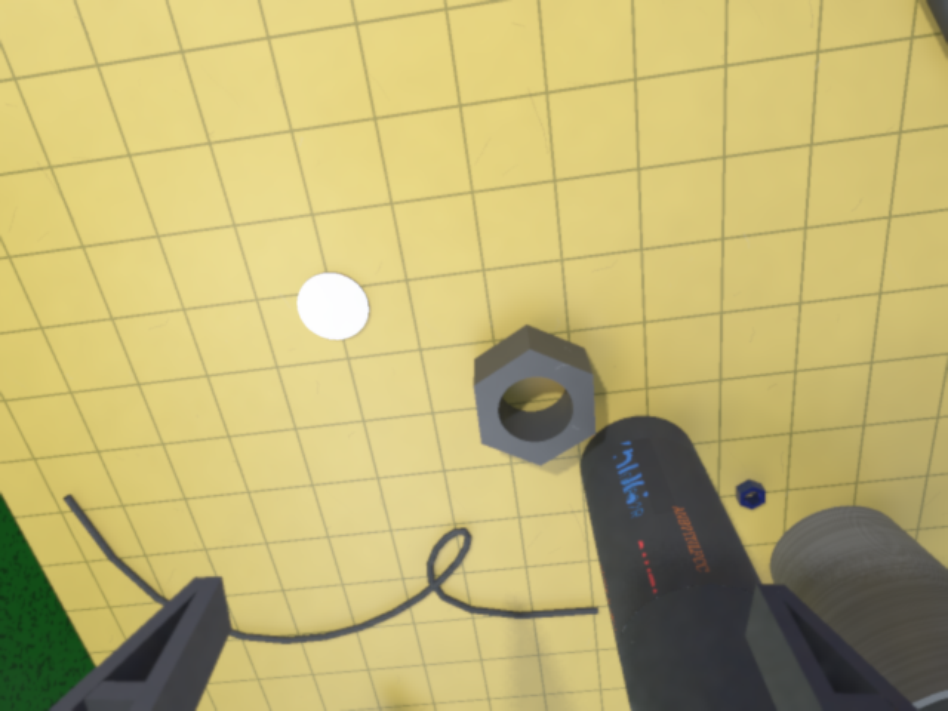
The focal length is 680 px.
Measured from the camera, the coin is 227 mm away.
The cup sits 178 mm from the gripper's fingertips.
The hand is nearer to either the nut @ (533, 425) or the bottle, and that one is the bottle.
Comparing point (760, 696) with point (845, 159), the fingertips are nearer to point (760, 696).
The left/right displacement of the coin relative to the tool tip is 52 mm to the left.
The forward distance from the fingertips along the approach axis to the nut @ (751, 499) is 140 mm.
